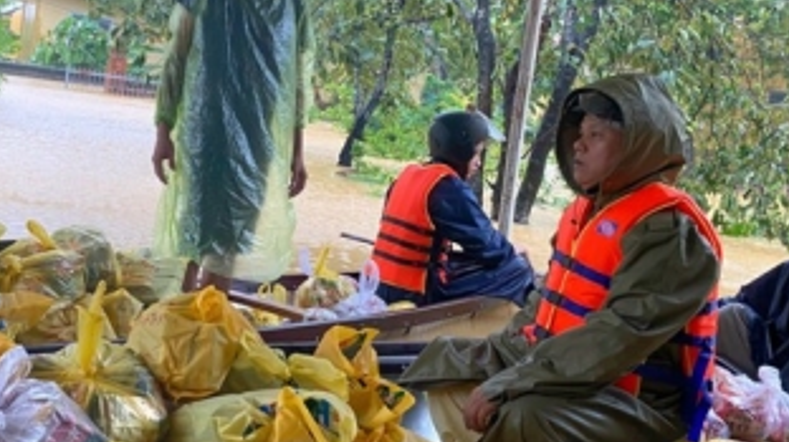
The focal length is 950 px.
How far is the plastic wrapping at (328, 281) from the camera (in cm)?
443.4
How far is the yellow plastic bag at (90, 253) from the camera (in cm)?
383.1
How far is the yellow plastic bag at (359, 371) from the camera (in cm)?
218.2
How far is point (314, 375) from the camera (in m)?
2.094
